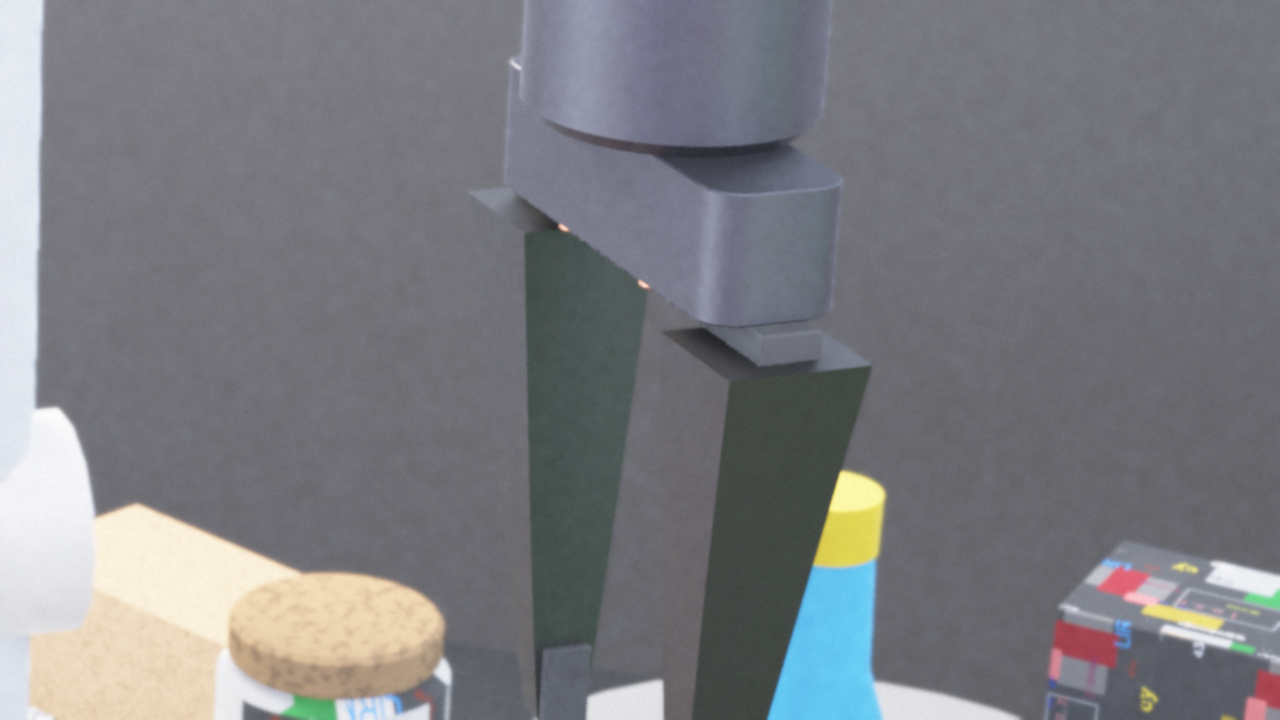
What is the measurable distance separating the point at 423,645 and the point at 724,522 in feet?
1.906

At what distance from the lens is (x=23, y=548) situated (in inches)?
49.09

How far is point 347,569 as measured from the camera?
1860 mm

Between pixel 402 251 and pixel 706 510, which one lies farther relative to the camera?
pixel 402 251

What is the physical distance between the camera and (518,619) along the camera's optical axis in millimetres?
812

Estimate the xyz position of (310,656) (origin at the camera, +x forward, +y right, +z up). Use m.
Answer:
(1.277, -0.105, -0.095)

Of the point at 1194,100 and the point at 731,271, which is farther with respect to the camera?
the point at 1194,100

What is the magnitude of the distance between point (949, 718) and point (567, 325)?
73.5cm

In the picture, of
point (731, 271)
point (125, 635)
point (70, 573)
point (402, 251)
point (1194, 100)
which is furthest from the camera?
point (402, 251)

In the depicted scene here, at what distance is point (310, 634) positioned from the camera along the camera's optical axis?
1.292 metres

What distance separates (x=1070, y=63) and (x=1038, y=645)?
26.8 cm

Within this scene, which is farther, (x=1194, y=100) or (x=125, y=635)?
(x=1194, y=100)

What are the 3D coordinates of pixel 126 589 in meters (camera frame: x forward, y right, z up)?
(1.440, -0.185, -0.083)

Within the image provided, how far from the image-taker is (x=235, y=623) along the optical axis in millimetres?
1297

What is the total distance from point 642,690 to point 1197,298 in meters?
0.353

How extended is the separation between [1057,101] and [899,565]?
22.9 centimetres

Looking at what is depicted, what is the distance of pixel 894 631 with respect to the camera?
1796 millimetres

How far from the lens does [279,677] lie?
1.281 meters

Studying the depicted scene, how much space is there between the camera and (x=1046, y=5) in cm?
168.4

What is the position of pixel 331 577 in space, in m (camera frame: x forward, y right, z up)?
(1.336, -0.103, -0.073)

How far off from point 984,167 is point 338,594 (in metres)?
0.490

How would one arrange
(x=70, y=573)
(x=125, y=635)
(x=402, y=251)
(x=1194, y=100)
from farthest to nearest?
(x=402, y=251)
(x=1194, y=100)
(x=125, y=635)
(x=70, y=573)

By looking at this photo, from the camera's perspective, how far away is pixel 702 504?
0.722 metres
